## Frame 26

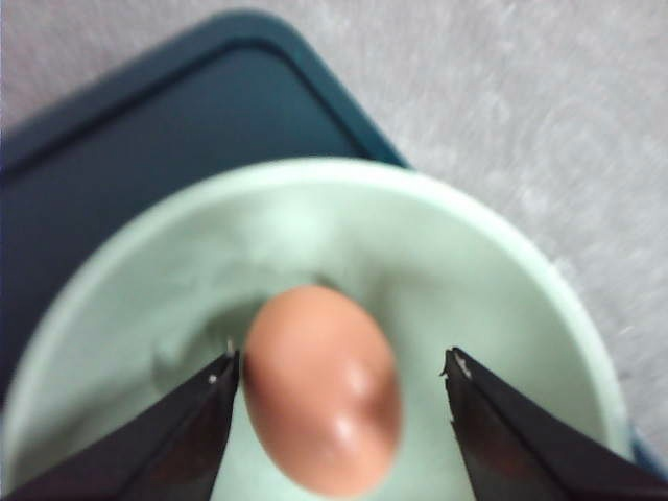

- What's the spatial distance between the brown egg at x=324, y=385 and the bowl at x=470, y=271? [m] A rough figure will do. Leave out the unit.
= 0.05
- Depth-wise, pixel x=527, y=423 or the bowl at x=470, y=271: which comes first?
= pixel x=527, y=423
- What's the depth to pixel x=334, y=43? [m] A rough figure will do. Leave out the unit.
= 0.20
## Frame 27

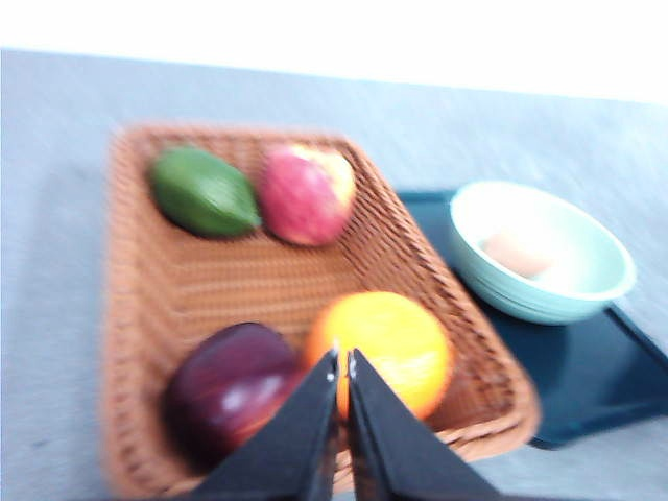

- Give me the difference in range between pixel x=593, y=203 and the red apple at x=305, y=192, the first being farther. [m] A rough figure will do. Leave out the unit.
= 0.24
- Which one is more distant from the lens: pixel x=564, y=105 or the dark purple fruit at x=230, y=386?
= pixel x=564, y=105
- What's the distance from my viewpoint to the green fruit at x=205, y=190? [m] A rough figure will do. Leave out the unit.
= 0.33
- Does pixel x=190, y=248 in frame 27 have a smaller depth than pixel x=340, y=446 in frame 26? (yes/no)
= No
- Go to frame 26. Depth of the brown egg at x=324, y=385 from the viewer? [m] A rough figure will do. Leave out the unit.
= 0.11
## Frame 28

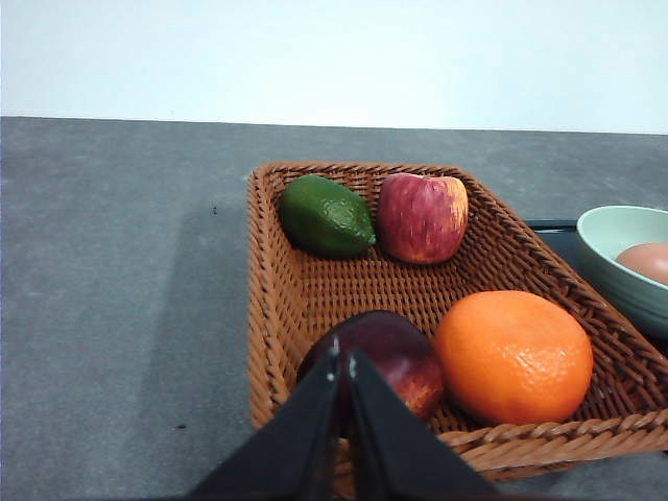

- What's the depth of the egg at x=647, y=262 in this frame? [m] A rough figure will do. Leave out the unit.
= 0.37
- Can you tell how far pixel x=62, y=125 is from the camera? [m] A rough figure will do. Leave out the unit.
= 0.62
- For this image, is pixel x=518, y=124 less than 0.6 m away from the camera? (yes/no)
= No
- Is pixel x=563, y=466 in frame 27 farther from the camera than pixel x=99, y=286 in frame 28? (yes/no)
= No
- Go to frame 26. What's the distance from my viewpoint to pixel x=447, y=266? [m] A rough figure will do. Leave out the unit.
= 0.13
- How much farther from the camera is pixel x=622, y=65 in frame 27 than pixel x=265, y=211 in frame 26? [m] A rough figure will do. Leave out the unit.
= 0.77
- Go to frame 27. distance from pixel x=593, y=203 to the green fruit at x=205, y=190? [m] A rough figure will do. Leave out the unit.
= 0.46
